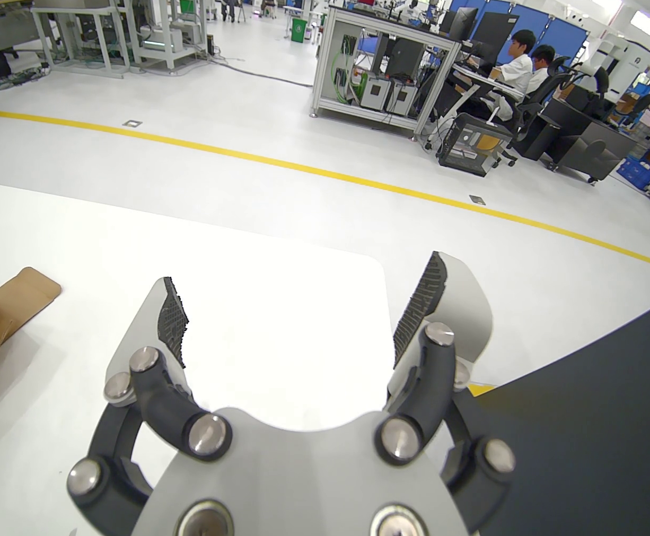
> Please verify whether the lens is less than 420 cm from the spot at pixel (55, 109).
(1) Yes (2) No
(1)
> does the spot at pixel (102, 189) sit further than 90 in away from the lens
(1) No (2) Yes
(1)
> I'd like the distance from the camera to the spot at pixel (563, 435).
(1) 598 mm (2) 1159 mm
(1)
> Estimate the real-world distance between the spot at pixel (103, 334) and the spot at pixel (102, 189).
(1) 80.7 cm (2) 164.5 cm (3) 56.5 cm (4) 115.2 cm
(2)
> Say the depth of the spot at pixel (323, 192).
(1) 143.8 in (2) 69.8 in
(2)
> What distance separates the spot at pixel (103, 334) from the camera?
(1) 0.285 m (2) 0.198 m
(1)
